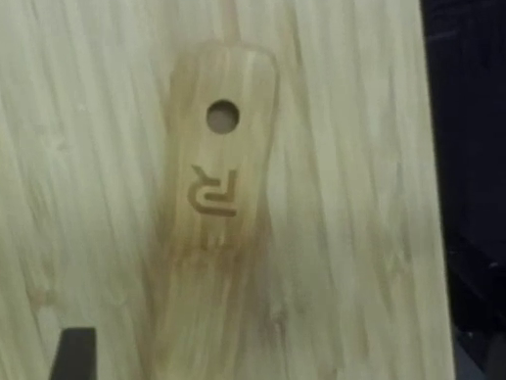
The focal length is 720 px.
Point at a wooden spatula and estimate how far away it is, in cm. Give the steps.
Position in the image: (224, 80)
Edges: (158, 261), (255, 270)
Span in the image = √((255 - 158)² + (270 - 261)²) = 97 px
True span ≈ 2.4 cm
Depth = focal length × true span / span in the image = 720 × 2.4 / 97 = 17.8 cm
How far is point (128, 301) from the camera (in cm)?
19.3
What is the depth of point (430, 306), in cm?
18.5
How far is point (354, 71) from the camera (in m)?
0.17
